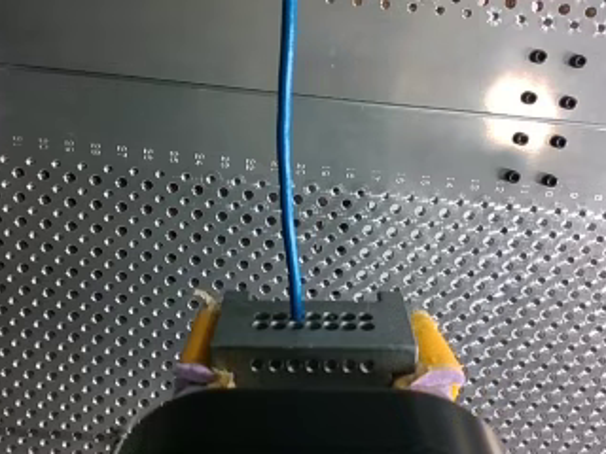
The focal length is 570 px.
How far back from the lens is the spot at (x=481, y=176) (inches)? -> Approx. 17.8 in.
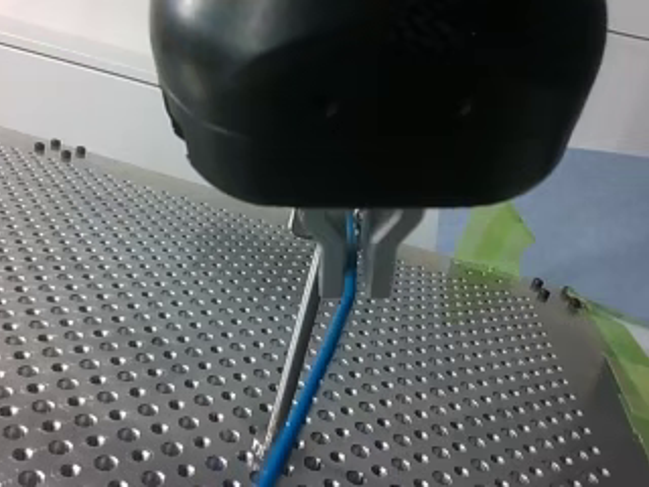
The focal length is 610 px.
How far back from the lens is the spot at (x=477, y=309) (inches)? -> Approx. 20.4 in.
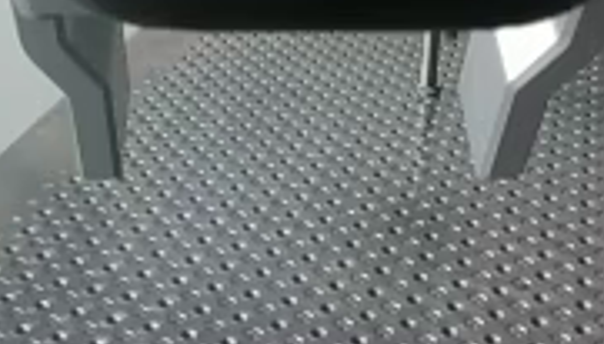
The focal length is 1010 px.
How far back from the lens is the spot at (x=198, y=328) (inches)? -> Approx. 19.7 in.
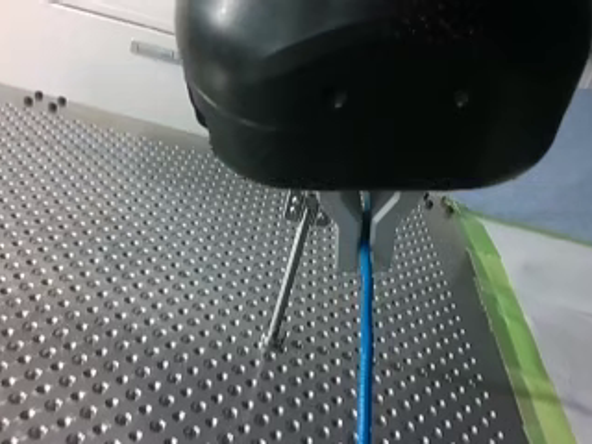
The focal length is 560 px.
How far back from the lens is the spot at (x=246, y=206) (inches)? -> Approx. 24.3 in.
